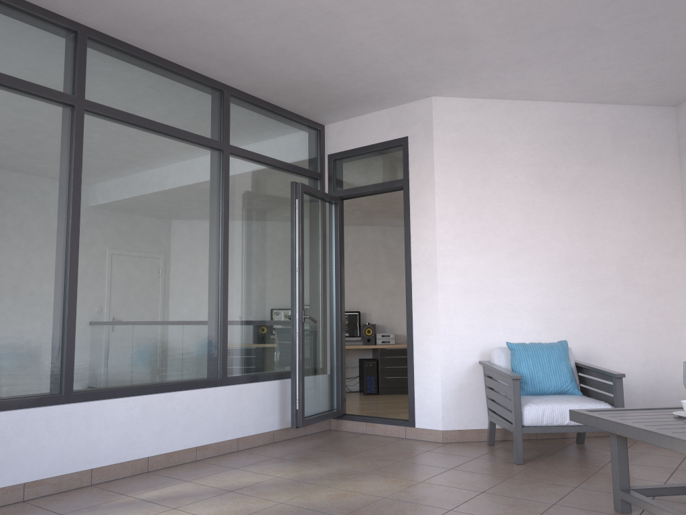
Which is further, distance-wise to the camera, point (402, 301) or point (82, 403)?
point (402, 301)

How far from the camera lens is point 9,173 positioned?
3.43m

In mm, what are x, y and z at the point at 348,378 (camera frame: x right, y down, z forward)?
(81, 1945, 9554)

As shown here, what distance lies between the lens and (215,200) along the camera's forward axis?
4.66 meters

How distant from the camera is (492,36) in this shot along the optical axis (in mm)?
4066

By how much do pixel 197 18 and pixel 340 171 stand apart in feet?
7.29

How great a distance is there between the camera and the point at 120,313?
155 inches

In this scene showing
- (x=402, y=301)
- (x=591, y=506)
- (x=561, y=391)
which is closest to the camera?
(x=591, y=506)

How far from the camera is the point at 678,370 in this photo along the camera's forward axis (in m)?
5.14

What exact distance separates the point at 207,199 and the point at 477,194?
2.25m

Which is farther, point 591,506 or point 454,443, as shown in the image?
point 454,443

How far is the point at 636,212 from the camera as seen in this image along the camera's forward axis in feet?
17.3

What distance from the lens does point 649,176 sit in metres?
5.32

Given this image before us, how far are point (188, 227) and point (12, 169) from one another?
1280mm

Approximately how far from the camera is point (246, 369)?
478cm

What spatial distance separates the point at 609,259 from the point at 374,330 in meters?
4.75

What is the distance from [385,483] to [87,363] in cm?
199

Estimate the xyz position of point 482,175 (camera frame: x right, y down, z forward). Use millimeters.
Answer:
(1193, -705, 5100)

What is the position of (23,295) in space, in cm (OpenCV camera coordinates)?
(-185, 22, 344)

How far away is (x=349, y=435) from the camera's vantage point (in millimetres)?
5171

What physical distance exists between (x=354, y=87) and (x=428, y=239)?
1402 millimetres

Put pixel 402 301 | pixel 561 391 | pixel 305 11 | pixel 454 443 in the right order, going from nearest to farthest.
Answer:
pixel 305 11
pixel 561 391
pixel 454 443
pixel 402 301

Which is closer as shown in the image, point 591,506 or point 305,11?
point 591,506
